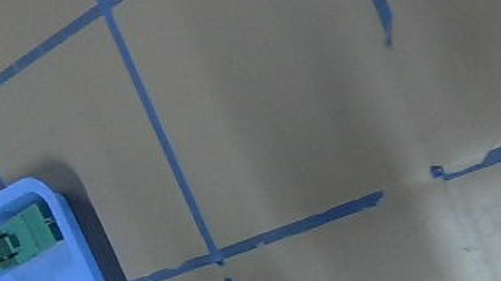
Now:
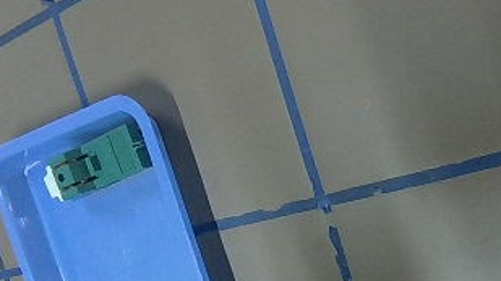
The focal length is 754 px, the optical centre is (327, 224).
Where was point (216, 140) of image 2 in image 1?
[118, 210]
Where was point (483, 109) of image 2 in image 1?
[334, 165]
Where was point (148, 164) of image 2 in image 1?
[60, 238]
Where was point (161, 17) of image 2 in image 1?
[57, 105]
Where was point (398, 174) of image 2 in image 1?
[274, 227]
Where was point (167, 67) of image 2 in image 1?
[68, 149]
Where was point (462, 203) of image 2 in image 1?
[330, 248]
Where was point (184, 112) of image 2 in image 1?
[87, 188]
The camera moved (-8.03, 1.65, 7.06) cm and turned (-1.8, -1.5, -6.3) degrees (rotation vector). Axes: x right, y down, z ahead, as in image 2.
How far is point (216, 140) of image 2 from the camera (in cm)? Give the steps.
Match in image 1: (118, 210)
Lens distortion: small
Without the rotation = (118, 210) rotated by (1.8, 1.5, 6.3) degrees = (143, 165)
Disparity in x = 143 - 216 = -73 px
Pixels from centre = 143 - 327 = -184 px
Depth = (focal length * move right - pixels from centre * move ahead) / disparity = (754 * (-8.03) - (-184) * 7.06) / (-73) = (-6054.62 - (-1299.04)) / (-73) = -4755.58 / (-73) = 65.1 cm
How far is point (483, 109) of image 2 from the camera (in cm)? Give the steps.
Match in image 1: (334, 165)
Lens distortion: small
Without the rotation = (334, 165) rotated by (1.8, 1.5, 6.3) degrees = (362, 143)
Disparity in x = 362 - 483 = -121 px
Pixels from centre = 362 - 327 = 35 px
Depth = (focal length * move right - pixels from centre * move ahead) / disparity = (754 * (-8.03) - 35 * 7.06) / (-121) = (-6054.62 - 247.1) / (-121) = -6301.72 / (-121) = 52.1 cm
